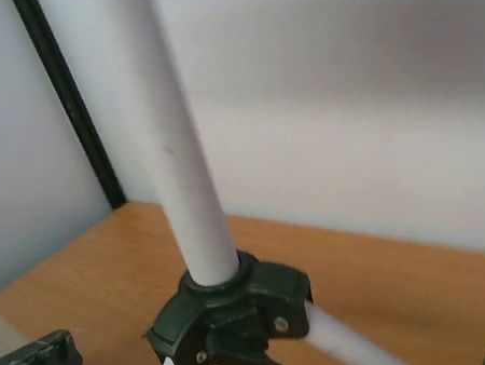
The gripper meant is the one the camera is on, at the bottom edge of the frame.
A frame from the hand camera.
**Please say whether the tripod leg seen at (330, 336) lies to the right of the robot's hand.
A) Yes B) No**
A

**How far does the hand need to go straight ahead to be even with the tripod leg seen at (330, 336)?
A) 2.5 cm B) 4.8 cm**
B

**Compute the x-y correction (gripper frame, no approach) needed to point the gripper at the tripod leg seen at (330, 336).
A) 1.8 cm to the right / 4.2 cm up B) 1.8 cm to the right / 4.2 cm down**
B

